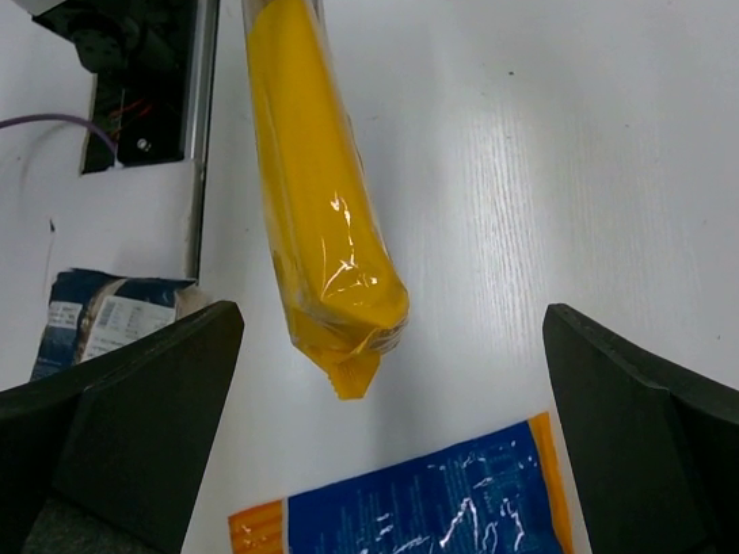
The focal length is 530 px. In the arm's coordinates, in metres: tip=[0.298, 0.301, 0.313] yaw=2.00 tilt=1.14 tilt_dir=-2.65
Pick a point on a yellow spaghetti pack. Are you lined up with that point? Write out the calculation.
Yellow spaghetti pack: at (342, 290)
Going straight down, the gripper lands at: (400, 323)
Error right in the image ≈ -0.016 m
Error up in the image ≈ 0.010 m
Image right, in the arm's axes = (cos(yaw), sin(yaw)) = (cos(2.00), sin(2.00)) = (-0.416, 0.909)
Image up, in the arm's axes = (-sin(yaw), cos(yaw)) = (-0.909, -0.416)
Move = error right × image right + error up × image up = -0.016 × (-0.416, 0.909) + 0.010 × (-0.909, -0.416) = (-0.002, -0.019) m
New position = tip + move = (0.298, 0.301) + (-0.002, -0.019) = (0.296, 0.282) m
Distance to move = √((-0.002)² + (-0.019)²) = 0.019 m
Lined up (within 0.02 m)? 0.019 < 0.02, so yes
